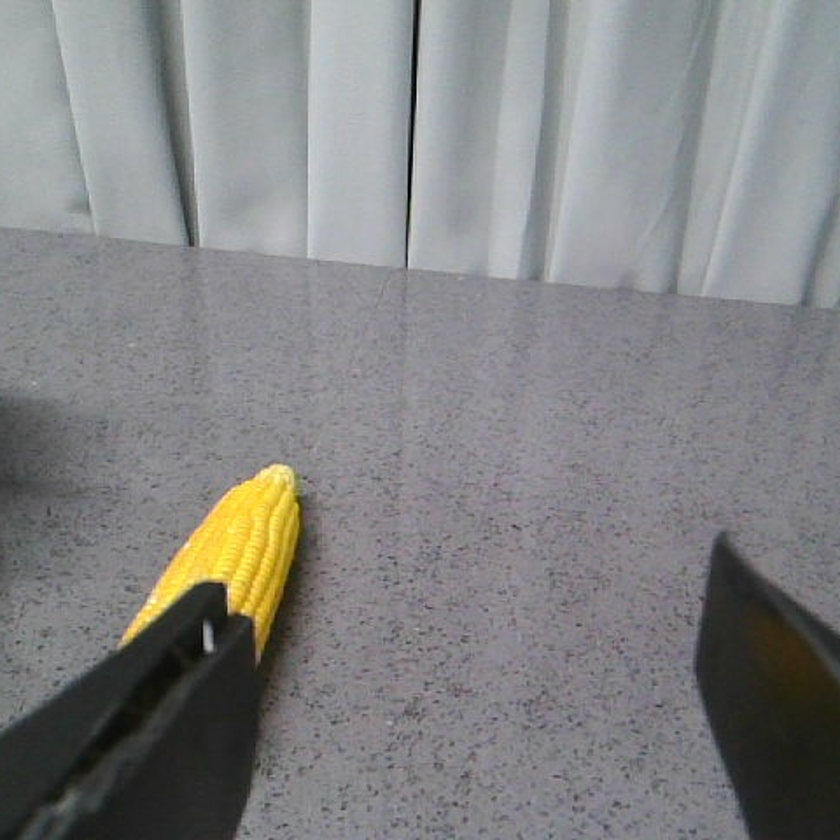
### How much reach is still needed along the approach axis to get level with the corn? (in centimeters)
21.9 centimeters

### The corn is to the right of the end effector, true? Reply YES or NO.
NO

